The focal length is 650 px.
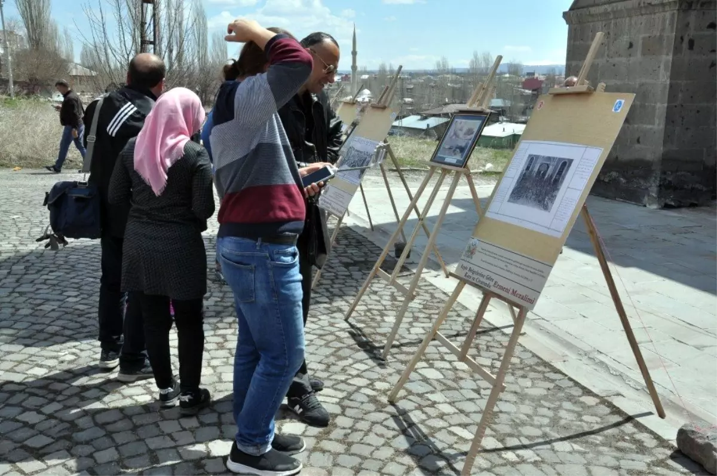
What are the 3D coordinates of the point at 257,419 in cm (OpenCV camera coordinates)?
(-42, 75, 267)

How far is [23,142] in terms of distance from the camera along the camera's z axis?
1455 cm

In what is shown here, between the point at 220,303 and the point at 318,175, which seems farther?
the point at 220,303

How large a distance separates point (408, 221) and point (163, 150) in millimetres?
5833

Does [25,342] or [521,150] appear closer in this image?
[521,150]

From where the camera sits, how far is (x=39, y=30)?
50.9 metres

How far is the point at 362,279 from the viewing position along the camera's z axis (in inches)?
239

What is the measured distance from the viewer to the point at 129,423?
321 centimetres

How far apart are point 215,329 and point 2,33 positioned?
53837 millimetres

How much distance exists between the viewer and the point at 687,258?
6.69 meters

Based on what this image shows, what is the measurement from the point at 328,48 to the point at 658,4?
7.94 meters

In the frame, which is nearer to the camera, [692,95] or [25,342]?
[25,342]

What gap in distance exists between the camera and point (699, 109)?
940 cm

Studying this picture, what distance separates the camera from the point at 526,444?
3.15 meters

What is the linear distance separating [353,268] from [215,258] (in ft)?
4.57

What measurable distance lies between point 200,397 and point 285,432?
0.50 metres

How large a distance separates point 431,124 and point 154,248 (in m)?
34.8

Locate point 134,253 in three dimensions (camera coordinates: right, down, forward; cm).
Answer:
(-108, 7, 312)

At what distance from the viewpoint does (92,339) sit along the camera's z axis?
431cm

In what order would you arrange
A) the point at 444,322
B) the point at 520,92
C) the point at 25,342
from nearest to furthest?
the point at 25,342
the point at 444,322
the point at 520,92

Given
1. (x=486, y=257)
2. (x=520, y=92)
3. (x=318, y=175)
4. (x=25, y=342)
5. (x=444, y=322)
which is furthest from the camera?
(x=520, y=92)

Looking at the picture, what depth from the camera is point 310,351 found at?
4262 millimetres

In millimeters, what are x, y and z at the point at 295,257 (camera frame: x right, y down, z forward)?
(-252, 78, 2586)
